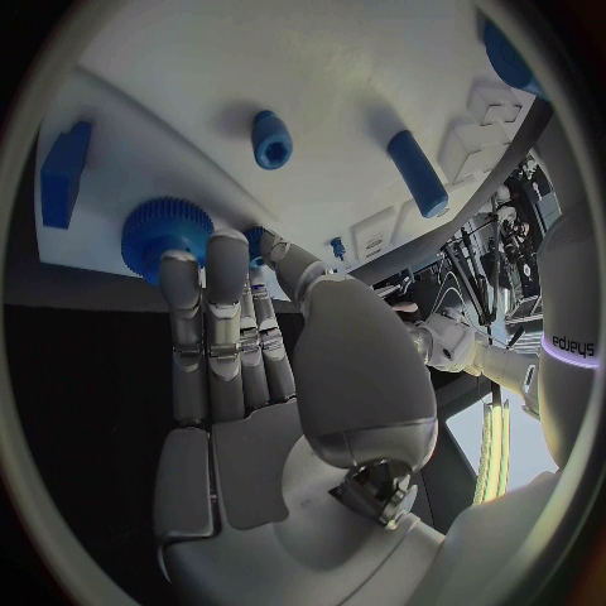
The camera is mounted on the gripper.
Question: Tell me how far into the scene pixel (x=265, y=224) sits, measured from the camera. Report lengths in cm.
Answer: 12.1cm from the camera.

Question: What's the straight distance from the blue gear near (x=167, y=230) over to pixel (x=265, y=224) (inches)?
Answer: I'd say 2.7in.

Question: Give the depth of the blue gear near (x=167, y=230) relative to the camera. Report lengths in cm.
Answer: It's roughly 6.9cm from the lens.

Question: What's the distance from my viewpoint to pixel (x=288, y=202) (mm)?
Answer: 99mm from the camera.

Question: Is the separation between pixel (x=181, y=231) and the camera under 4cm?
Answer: no

